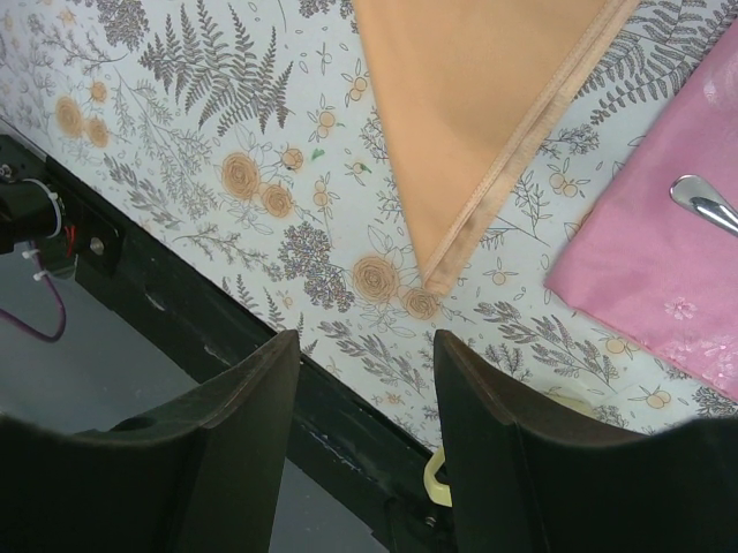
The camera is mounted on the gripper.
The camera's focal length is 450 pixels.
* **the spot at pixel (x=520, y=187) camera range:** 11.8 inches
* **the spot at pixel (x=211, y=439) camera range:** 2.7 inches
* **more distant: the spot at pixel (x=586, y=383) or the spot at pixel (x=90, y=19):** the spot at pixel (x=90, y=19)
